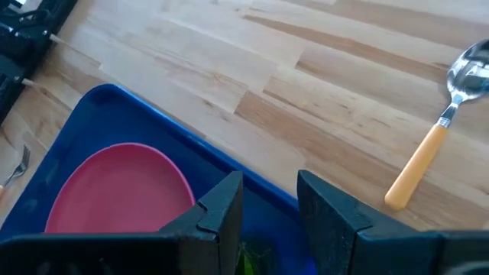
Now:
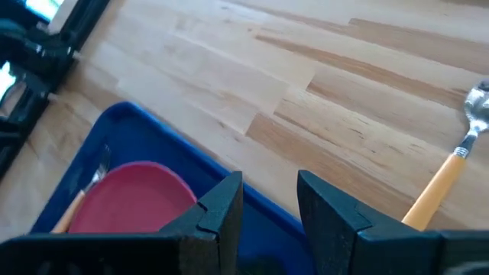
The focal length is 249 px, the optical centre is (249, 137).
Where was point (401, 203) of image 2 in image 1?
[387, 173]
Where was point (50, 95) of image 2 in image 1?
[24, 79]
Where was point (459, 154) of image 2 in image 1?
[442, 124]
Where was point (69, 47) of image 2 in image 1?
[46, 29]
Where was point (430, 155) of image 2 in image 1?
[414, 126]
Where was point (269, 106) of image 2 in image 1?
[258, 85]
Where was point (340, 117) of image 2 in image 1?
[328, 93]
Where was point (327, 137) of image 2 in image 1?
[315, 113]
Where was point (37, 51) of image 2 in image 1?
[9, 32]
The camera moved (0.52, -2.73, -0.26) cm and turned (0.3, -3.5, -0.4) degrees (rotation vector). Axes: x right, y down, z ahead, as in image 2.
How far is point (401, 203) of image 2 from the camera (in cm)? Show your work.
Match in image 1: (387, 173)
Lens distortion: small
Without the rotation = (387, 173) rotated by (-0.3, 3.5, 0.4) degrees = (407, 177)
Shift in y = 177 - 203 = -26 px
Pixels from centre = 177 - 137 = 40 px
Depth = (focal length * move down - pixels from centre * move ahead) / shift = (249 * (-2.73) - 40 * (-0.26)) / (-26) = (-679.77 - (-10.4)) / (-26) = -669.37 / (-26) = 25.7 cm
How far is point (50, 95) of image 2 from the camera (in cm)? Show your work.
Match in image 1: (24, 79)
Lens distortion: small
Without the rotation = (24, 79) rotated by (-0.3, 3.5, 0.4) degrees = (51, 82)
Shift in y = 82 - 95 = -13 px
Pixels from centre = 82 - 137 = -55 px
Depth = (focal length * move down - pixels from centre * move ahead) / shift = (249 * (-2.73) - (-55) * (-0.26)) / (-13) = (-679.77 - 14.3) / (-13) = -694.07 / (-13) = 53.4 cm
